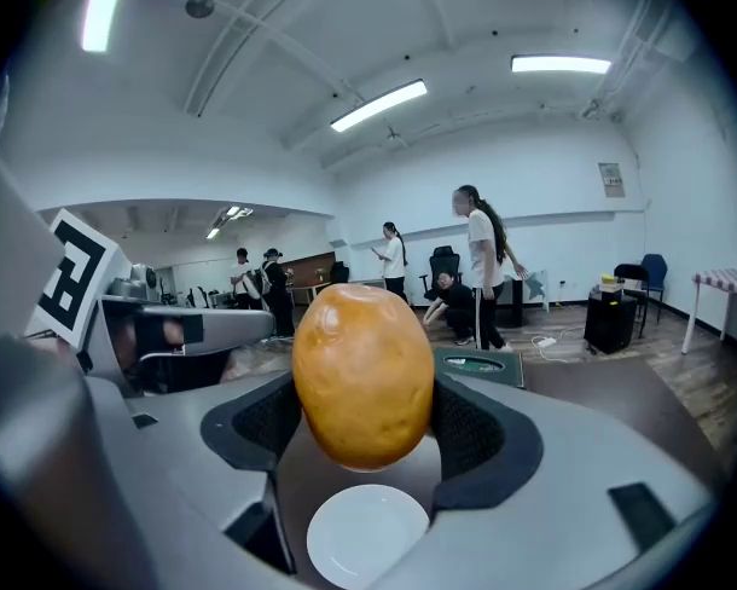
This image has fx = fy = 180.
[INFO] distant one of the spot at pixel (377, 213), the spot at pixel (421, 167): the spot at pixel (377, 213)
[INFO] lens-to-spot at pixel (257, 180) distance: 2.4m
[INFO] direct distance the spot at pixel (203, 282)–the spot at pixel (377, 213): 7.8m
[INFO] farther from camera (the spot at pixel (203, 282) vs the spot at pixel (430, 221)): the spot at pixel (203, 282)
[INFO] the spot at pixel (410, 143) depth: 2.9m
